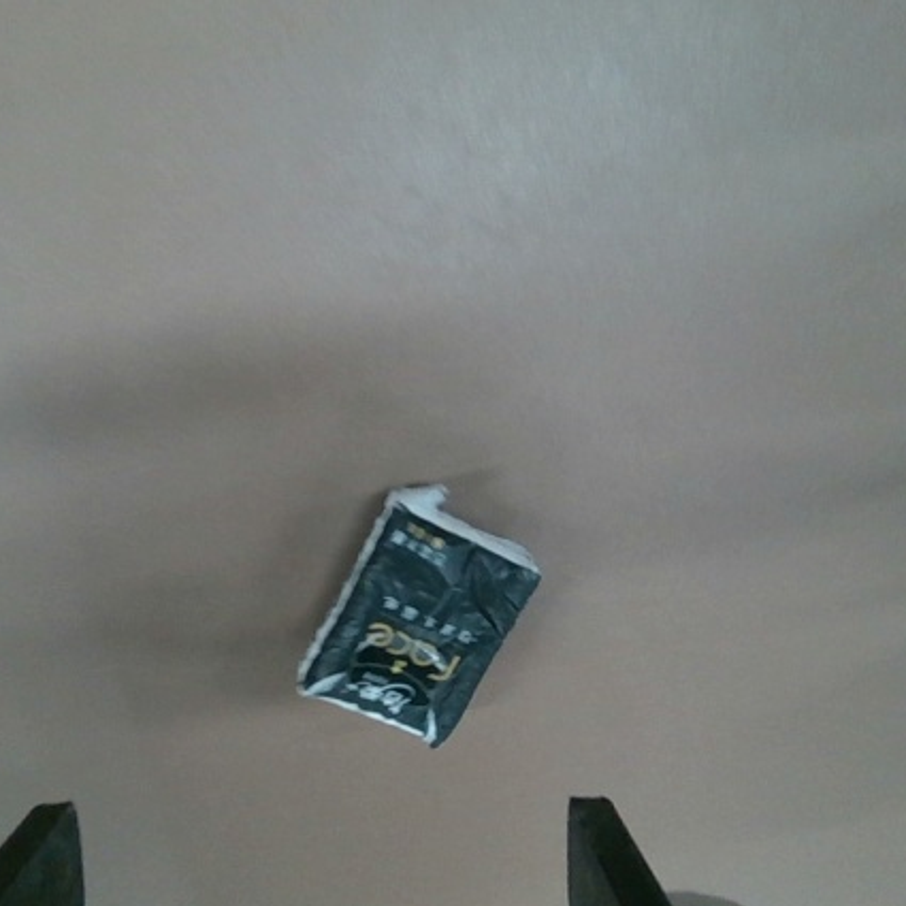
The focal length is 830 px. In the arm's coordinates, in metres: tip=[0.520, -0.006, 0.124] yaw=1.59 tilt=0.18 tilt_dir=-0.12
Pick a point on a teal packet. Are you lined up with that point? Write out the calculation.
Teal packet: at (440, 587)
Spot straight below the gripper: (351, 602)
Offset right in the image ≈ 0.029 m
Offset up in the image ≈ 0.005 m
Image right, in the arm's axes = (cos(yaw), sin(yaw)) = (cos(1.59), sin(1.59)) = (-0.019, 1.000)
Image up, in the arm's axes = (-sin(yaw), cos(yaw)) = (-1.000, -0.019)
Move = offset right × image right + offset up × image up = 0.029 × (-0.019, 1.000) + 0.005 × (-1.000, -0.019) = (-0.006, 0.029) m
New position = tip + move = (0.520, -0.006) + (-0.006, 0.029) = (0.514, 0.023) m
Length of the move = √((-0.006)² + 0.029²) = 0.030 m
Lined up (within 0.02 m)? 0.030 ≥ 0.02, so no
